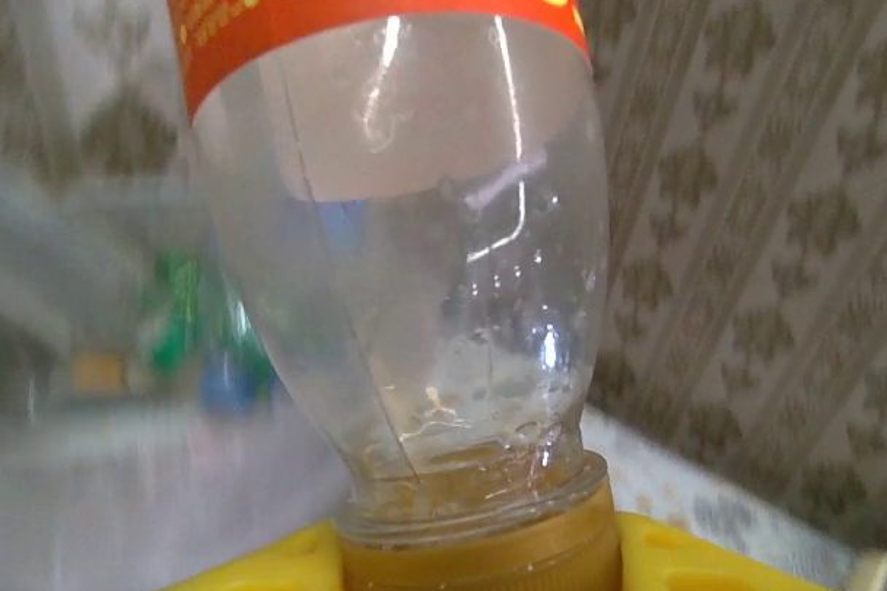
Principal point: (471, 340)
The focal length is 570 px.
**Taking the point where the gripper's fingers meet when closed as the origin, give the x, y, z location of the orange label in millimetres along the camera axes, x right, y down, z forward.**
-32, -73, -24

